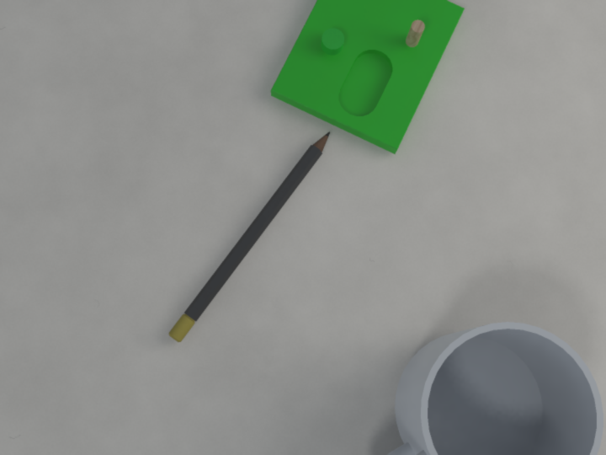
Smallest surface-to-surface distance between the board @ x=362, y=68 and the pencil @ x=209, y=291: 0.6 centimetres
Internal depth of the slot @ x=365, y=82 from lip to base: 0.5 centimetres
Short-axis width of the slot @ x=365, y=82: 2.2 centimetres
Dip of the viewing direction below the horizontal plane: 80°
